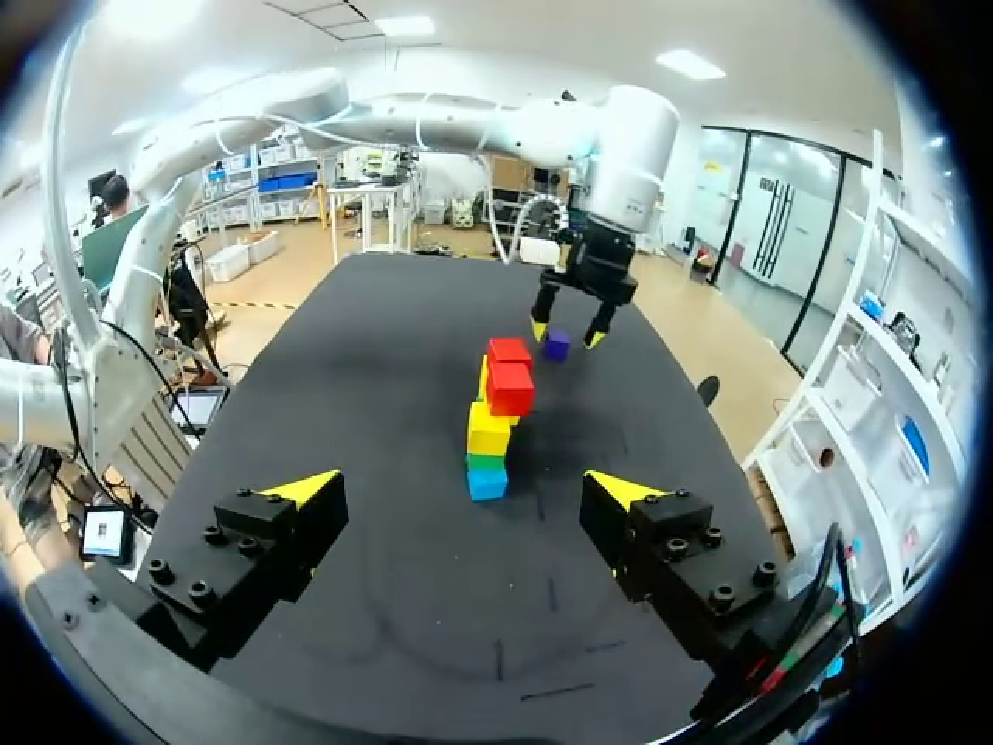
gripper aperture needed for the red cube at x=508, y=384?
It's about 3.3 cm across.
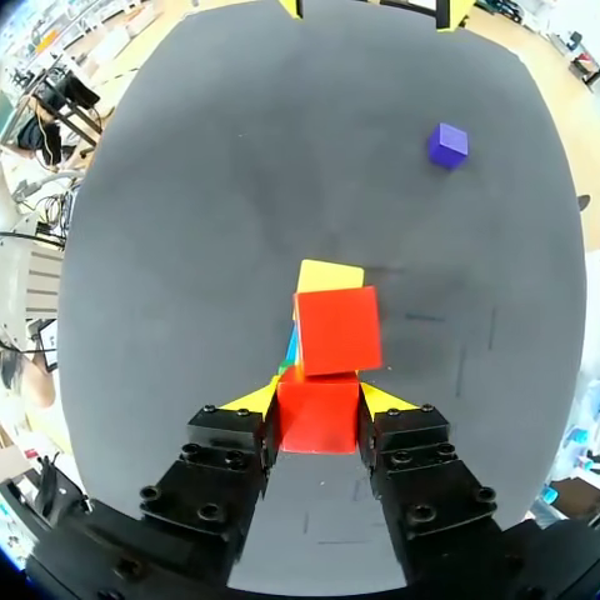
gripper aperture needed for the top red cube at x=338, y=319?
It's about 2.9 cm across.
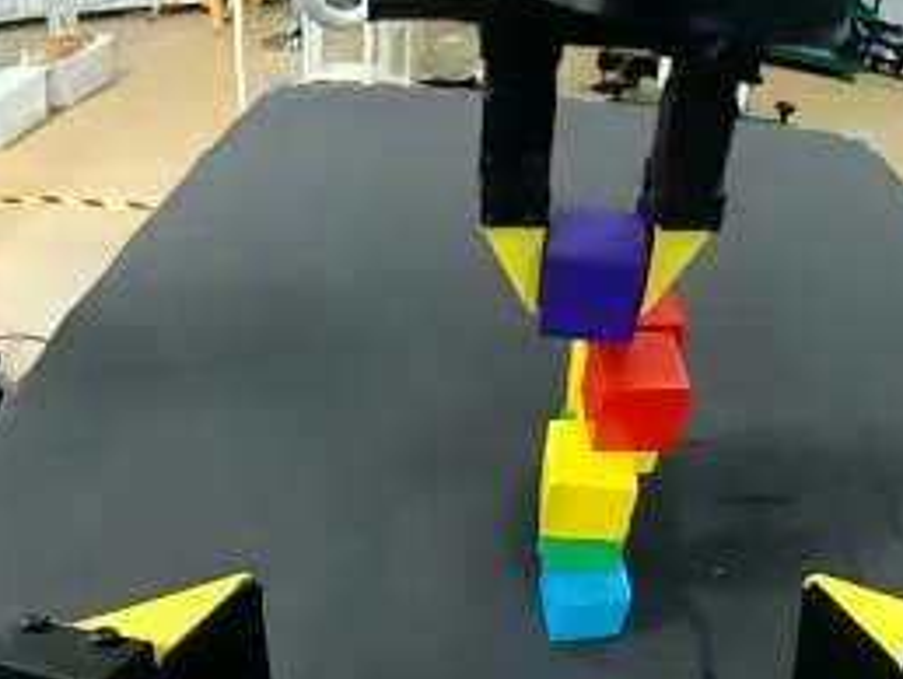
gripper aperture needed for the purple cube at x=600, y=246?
It's about 3.1 cm across.
